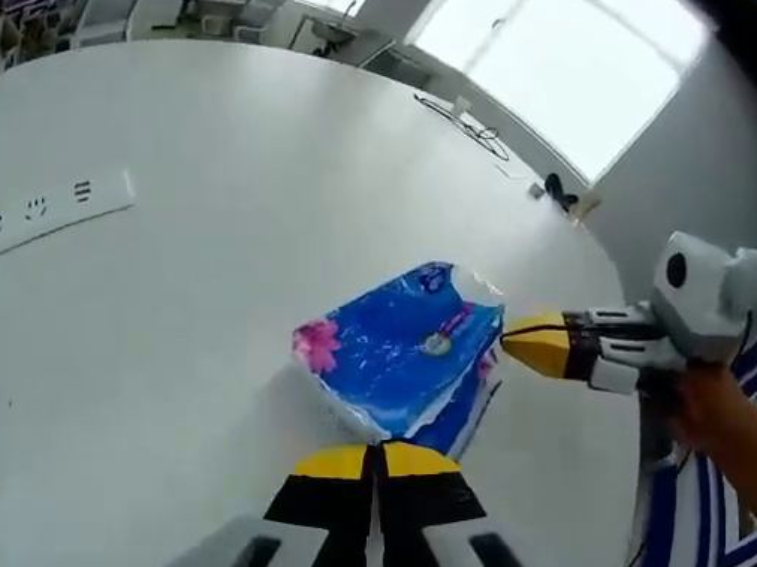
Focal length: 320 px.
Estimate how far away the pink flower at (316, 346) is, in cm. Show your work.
Actual size: about 2.2 cm
Edge pixels: (293, 346), (340, 346)
Size in the image = 340 - 293 = 47 px
Depth = focal length * actual size / size in the image = 320 * 2.2 / 47 = 15.0 cm
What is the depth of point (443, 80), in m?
1.816
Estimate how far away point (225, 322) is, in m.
0.161
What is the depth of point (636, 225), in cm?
137.0
